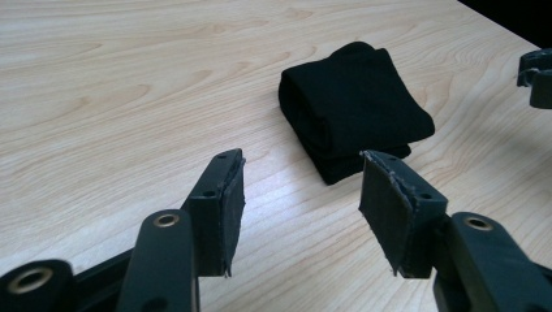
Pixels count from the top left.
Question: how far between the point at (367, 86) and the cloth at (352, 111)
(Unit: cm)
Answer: 3.2

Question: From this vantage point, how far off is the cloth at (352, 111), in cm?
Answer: 18.0

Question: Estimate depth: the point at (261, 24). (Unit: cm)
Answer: 30.0

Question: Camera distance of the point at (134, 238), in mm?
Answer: 145

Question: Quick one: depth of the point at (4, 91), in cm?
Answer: 18.5

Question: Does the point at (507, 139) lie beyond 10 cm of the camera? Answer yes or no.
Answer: yes

